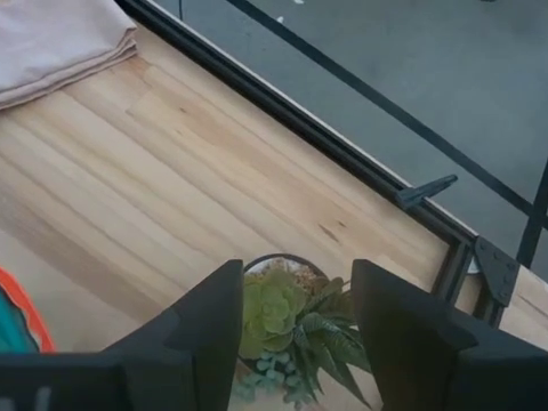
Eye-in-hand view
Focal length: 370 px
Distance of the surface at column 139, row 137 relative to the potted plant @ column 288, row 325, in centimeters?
About 25.4 cm.

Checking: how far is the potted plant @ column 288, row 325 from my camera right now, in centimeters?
About 28.3 cm.

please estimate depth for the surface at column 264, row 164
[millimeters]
About 422 mm.

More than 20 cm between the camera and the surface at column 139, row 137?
Yes.

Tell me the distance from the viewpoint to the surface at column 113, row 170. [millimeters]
About 375 mm.

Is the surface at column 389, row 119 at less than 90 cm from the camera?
No.

